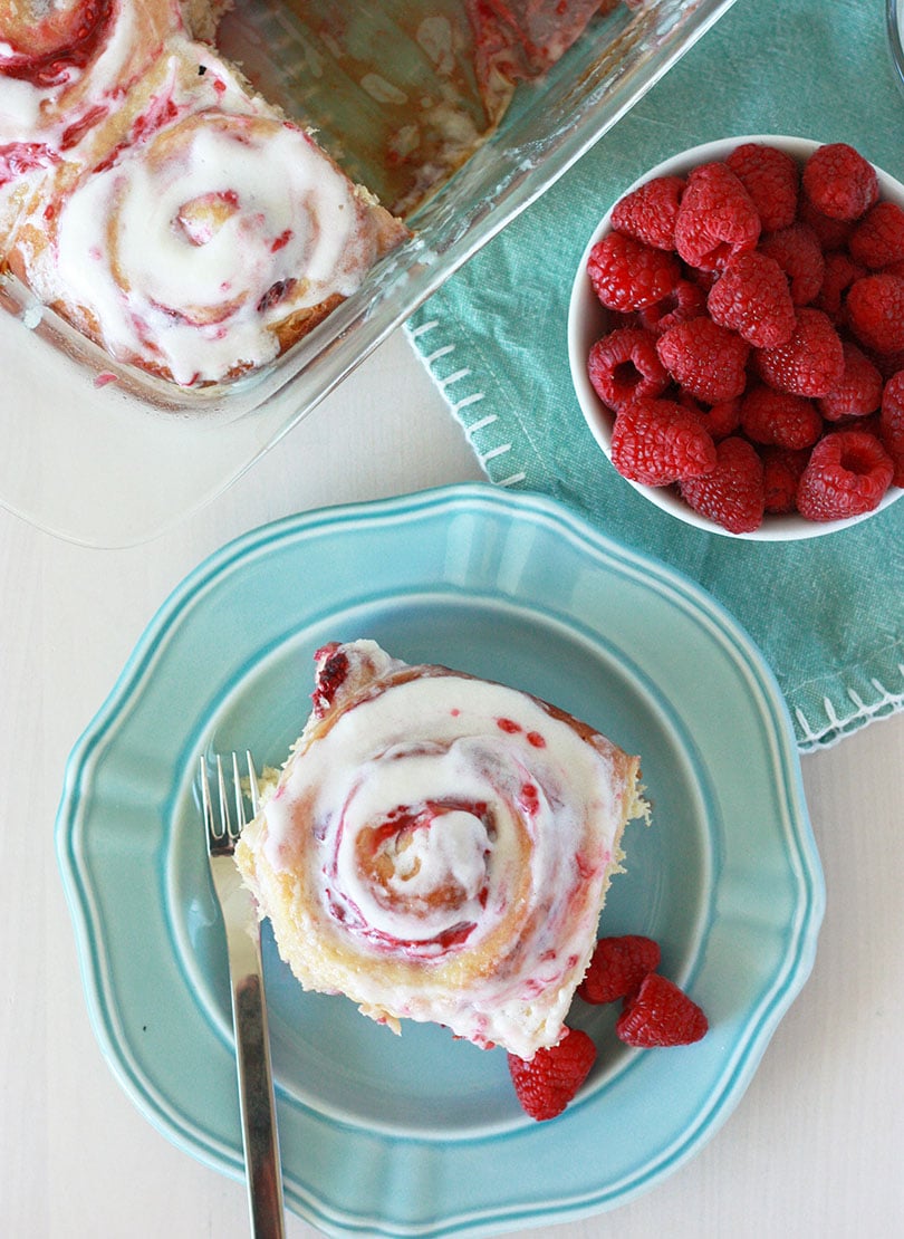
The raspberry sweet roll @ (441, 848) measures 10.1 centimeters across.
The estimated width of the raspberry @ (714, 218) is 2.2 centimeters.
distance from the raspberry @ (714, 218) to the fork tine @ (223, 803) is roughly 21.2 centimeters
